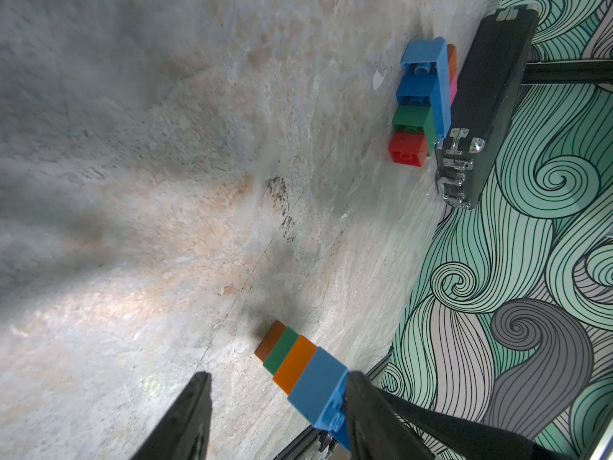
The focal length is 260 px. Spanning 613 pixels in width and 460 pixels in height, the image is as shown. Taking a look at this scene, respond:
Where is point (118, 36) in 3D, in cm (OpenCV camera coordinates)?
(-6.4, -6.1, 8.1)

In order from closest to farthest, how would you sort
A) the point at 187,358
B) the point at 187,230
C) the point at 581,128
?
the point at 187,230
the point at 187,358
the point at 581,128

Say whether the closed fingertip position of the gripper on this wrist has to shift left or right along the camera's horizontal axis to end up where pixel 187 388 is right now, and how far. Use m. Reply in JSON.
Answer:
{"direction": "left", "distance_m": 0.028}

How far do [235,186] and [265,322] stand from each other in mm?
112

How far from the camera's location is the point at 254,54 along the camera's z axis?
0.127 m

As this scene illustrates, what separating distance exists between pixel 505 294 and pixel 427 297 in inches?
6.67

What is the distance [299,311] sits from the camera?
0.245 m

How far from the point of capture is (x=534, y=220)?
688mm

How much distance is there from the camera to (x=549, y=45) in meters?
0.653

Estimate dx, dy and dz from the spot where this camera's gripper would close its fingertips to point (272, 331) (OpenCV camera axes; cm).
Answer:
(-1.9, 2.7, 11.7)

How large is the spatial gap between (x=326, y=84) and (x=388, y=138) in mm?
131

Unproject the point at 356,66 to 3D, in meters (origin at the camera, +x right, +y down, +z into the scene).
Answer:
(0.035, -0.114, 0.200)

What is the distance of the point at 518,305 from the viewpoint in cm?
68.6

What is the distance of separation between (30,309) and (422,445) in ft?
0.423

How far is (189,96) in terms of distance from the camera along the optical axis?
0.347 ft

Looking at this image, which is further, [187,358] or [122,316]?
[187,358]

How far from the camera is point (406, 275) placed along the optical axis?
60.6 cm

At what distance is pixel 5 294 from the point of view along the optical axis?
0.074m

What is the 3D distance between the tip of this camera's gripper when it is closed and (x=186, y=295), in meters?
0.071

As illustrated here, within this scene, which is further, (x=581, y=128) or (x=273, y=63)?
(x=581, y=128)

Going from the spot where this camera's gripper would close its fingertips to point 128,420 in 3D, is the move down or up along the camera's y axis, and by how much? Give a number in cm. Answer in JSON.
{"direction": "down", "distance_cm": 4.3}

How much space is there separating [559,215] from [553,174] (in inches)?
3.56

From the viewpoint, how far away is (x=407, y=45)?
0.846 ft

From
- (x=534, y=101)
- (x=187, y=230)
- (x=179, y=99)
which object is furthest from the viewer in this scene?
(x=534, y=101)

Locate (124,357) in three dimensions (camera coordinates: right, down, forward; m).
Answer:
(-0.089, 0.058, 0.114)

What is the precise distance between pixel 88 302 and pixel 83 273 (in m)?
0.013
